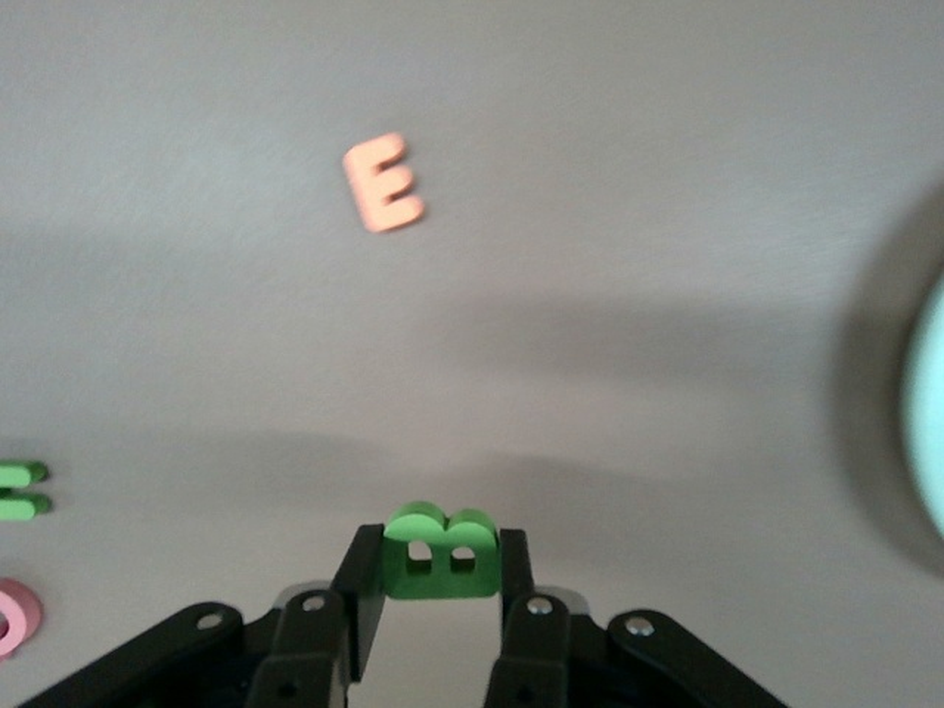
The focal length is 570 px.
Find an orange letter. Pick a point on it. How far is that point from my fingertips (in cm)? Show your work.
Where the fingertips would meet: at (440, 576), depth ≈ 16.4 cm
Orange letter: at (378, 185), depth ≈ 21.2 cm
Forward = object depth − fingertip depth = 21.2 − 16.4 = 4.8 cm
Right of the fingertips ≈ -2.6 cm
Down from the fingertips ≈ -12.7 cm
Distance = √(forward² + right² + down²) = √(4.8² + (-2.6)² + (-12.7)²) = 13.8 cm
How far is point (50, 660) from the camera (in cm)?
25.4
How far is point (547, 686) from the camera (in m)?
0.09
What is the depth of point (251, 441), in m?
0.24
